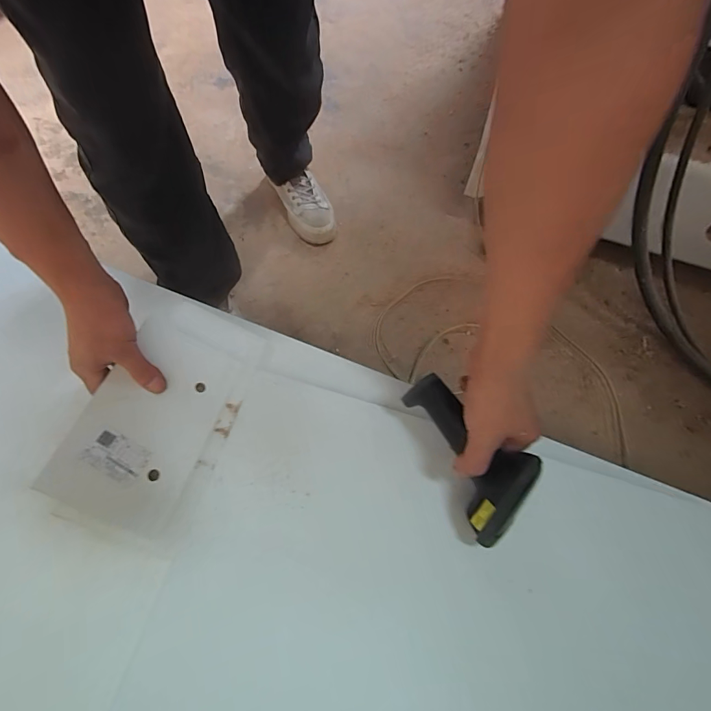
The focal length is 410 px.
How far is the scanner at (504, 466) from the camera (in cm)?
40.3
